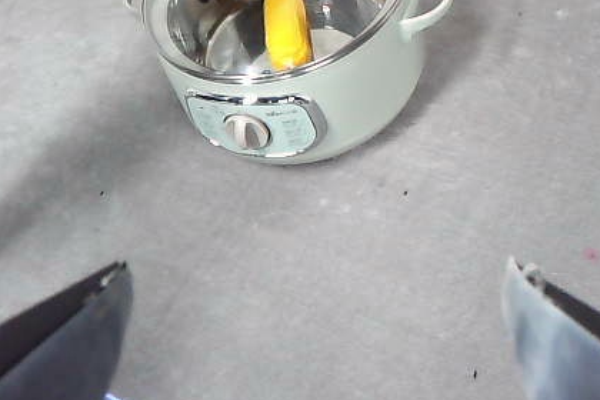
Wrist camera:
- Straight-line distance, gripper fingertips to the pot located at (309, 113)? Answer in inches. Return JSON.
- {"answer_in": 15.5}
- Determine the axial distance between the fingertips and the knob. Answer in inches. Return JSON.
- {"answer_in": 15.5}
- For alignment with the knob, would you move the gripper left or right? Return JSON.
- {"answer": "left"}
